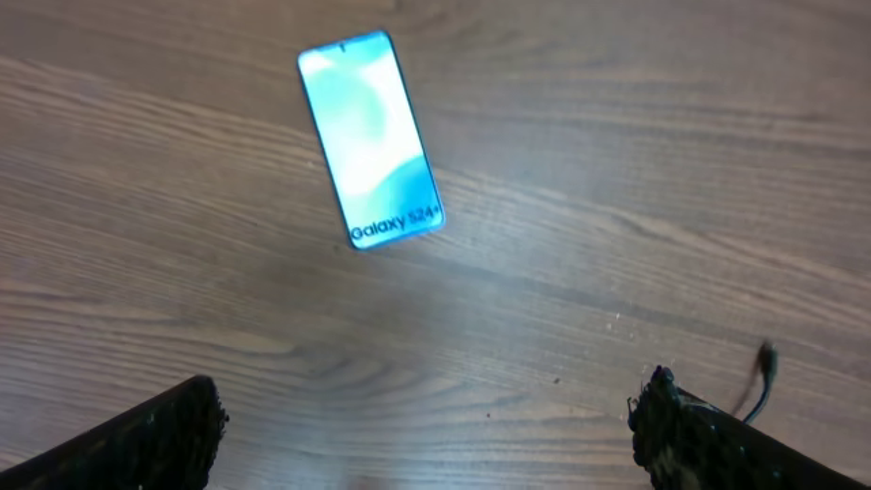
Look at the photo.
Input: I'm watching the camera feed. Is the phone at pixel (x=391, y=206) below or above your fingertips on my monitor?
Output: above
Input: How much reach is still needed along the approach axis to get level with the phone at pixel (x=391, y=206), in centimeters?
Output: around 24.5 centimeters
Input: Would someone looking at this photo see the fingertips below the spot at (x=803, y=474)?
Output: no
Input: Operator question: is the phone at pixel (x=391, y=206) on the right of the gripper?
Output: no
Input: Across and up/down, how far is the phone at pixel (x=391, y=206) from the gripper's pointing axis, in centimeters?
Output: left 3.4 centimeters and down 4.9 centimeters
